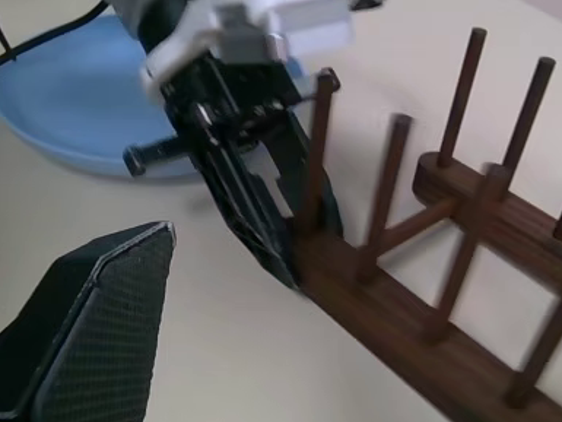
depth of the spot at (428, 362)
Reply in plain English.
Approximately 22.2 centimeters.
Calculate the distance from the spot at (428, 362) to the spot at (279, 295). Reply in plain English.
Approximately 7.3 centimeters.
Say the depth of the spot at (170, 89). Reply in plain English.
The camera is 25.3 centimeters from the spot at (170, 89).
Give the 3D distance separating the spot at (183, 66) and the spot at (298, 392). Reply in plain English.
I'd say 14.2 centimeters.
